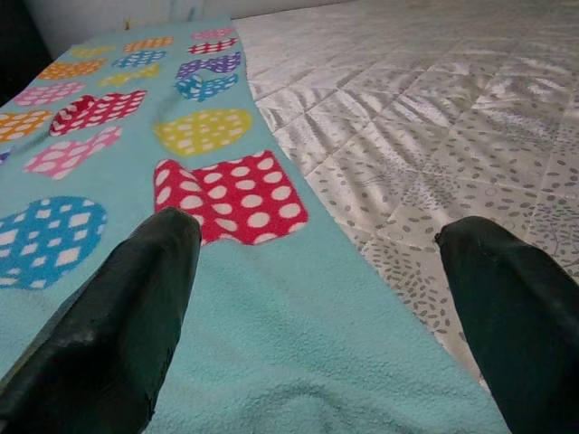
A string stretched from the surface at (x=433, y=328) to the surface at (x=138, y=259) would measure 0.20 m.
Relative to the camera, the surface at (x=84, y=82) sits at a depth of 0.76 m.
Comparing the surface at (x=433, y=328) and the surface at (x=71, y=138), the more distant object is the surface at (x=71, y=138).
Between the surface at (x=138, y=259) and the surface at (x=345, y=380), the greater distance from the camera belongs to the surface at (x=345, y=380).
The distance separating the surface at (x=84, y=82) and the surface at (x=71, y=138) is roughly 0.32 m.
